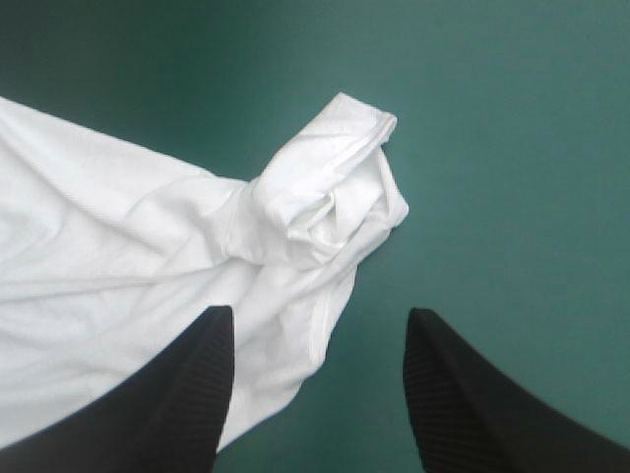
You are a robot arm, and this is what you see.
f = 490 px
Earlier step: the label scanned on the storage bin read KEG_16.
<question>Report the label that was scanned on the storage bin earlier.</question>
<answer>The label scanned on the storage bin was KEG_16.</answer>
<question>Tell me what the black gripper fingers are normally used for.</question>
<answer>They are normally used for grasping and holding objects.</answer>
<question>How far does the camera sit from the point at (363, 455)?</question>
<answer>32.2 cm</answer>
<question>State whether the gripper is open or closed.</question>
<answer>The gripper is open.</answer>
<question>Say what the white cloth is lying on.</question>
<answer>A dark green surface.</answer>
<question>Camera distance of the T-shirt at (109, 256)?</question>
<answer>34.4 cm</answer>
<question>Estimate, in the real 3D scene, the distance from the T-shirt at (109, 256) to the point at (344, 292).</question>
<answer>16.6 cm</answer>
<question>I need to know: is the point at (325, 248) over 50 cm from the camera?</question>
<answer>No</answer>
